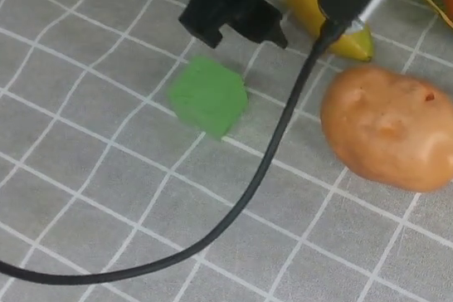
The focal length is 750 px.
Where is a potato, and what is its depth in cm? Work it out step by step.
Location: (396, 130)
Endpoints: (379, 182), (413, 77)
Size in the image = sqrt((413 - 379)**2 + (182 - 77)**2) = 110 px
True size ~ 6.4 cm
Depth = focal length * true size / size in the image = 750 * 6.4 / 110 = 43.6 cm
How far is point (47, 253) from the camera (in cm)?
46.6
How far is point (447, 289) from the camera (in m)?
0.43
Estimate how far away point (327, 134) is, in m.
0.45
